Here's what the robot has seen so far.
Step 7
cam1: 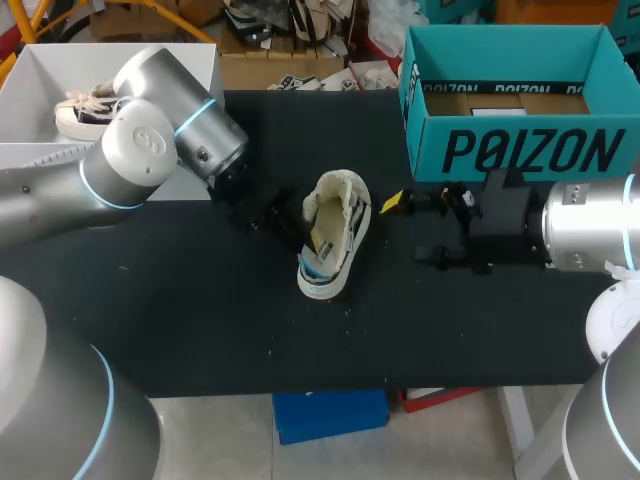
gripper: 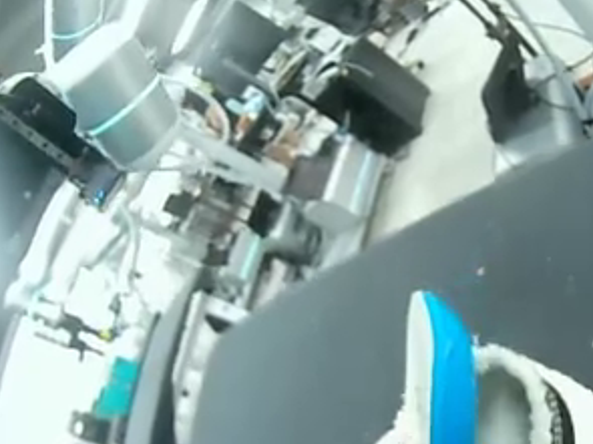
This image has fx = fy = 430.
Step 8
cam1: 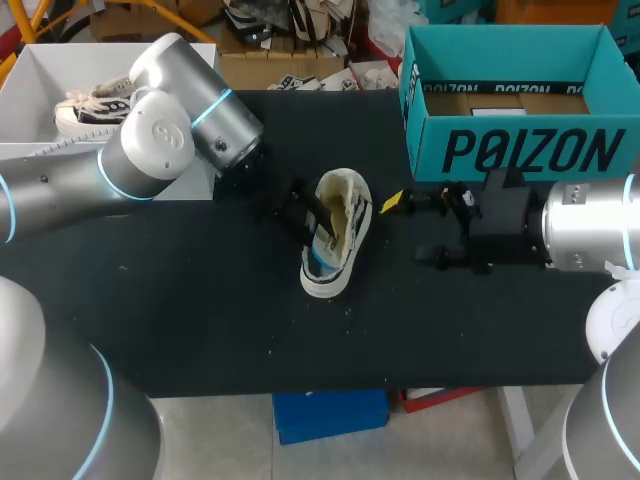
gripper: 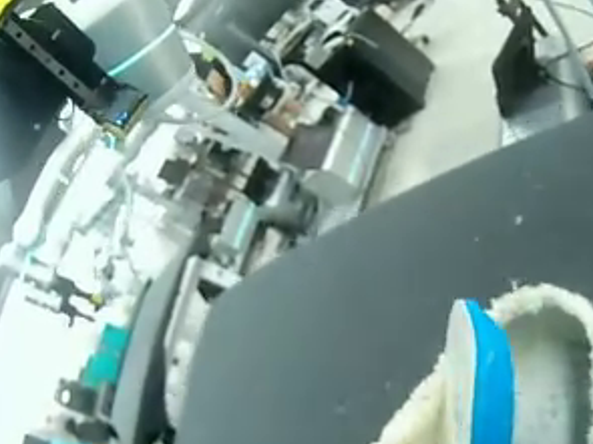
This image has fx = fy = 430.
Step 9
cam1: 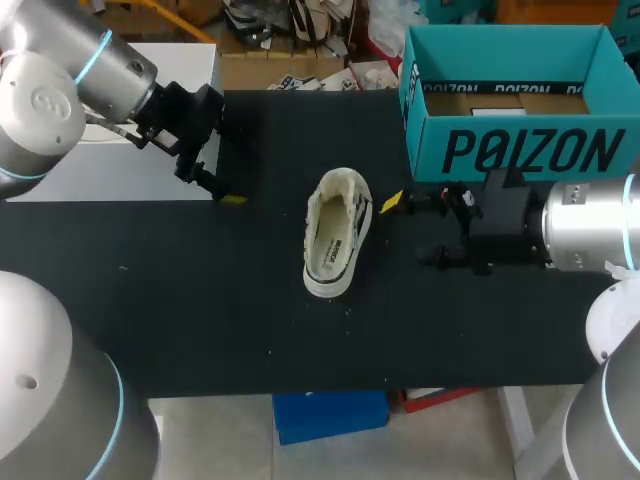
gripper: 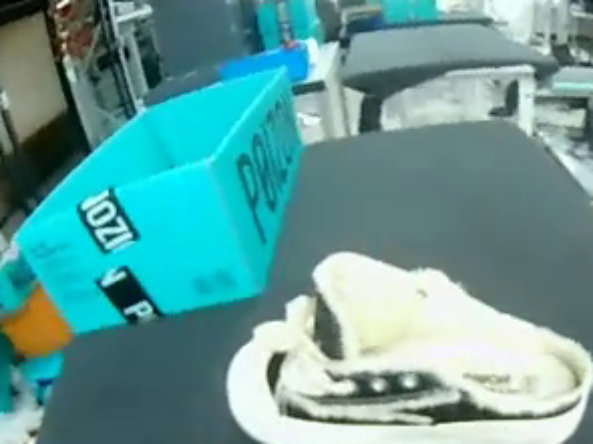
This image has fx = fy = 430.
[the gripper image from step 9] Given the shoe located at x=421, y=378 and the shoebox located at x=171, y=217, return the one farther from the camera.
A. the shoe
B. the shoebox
B
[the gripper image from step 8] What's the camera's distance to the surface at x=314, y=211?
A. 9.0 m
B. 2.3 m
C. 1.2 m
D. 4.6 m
B
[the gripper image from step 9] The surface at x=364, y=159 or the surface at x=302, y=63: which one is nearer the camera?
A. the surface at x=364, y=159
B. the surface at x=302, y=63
A
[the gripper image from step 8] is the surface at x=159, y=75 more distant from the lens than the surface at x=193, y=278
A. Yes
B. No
B
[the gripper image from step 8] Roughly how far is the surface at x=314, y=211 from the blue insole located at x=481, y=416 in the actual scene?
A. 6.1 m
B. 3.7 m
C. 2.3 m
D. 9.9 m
C
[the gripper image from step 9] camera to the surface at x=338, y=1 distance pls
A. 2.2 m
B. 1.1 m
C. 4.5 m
C
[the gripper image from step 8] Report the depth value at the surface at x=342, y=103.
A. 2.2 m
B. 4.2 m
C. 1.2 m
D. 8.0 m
A
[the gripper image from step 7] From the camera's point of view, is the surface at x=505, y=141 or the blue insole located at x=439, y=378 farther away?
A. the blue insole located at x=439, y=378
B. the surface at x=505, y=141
B
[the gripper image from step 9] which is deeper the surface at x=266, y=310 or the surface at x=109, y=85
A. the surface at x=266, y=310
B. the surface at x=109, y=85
B
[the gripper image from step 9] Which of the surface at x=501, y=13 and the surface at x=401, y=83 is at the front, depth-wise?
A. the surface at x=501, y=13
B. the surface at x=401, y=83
B
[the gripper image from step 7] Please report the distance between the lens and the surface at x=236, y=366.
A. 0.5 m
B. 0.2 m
A
